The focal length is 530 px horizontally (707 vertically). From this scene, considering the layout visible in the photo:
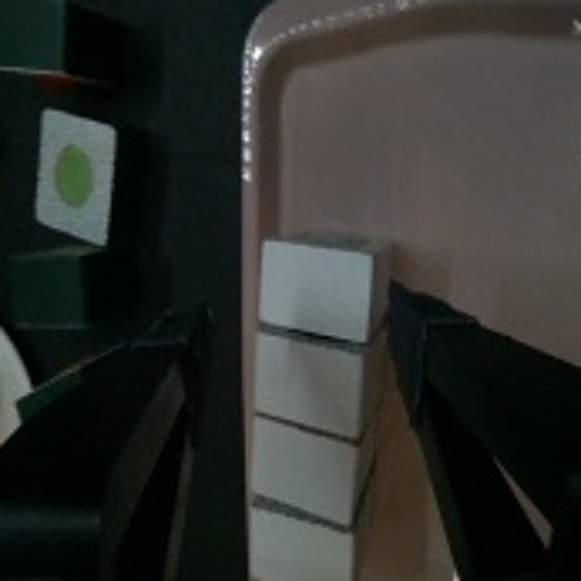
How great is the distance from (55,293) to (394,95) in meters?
0.159

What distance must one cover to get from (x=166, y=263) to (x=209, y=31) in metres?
0.084

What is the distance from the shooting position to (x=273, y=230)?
0.229 m

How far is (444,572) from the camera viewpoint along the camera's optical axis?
0.734ft

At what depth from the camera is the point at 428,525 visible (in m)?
0.223

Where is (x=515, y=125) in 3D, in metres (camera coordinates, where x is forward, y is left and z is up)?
(0.196, -0.083, 0.046)

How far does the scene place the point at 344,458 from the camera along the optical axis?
18.2 cm

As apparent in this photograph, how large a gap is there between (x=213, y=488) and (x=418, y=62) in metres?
0.176

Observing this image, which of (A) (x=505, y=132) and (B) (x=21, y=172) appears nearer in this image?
(A) (x=505, y=132)

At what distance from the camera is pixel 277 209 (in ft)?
0.752

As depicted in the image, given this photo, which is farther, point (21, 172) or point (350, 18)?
point (21, 172)

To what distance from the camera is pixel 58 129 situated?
0.792ft

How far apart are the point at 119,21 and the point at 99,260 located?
0.087 m

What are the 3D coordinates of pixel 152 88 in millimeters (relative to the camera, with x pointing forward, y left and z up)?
(244, 65, 72)

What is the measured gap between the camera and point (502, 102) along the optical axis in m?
0.196

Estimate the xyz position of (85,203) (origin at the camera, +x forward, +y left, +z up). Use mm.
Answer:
(239, 95, 30)

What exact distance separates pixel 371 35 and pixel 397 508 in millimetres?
146

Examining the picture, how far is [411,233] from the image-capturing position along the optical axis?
21.4 cm

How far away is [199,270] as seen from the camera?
24.9cm

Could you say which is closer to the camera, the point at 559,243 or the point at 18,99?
the point at 559,243

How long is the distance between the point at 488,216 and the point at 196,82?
13.3 centimetres
